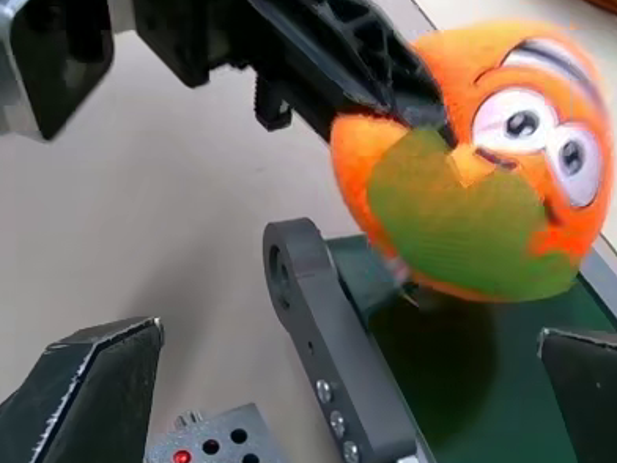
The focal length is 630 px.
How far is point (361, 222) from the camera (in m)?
0.157
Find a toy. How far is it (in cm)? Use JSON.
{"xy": [495, 216], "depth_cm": 14.4}
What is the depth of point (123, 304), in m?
0.251
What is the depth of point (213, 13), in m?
0.163
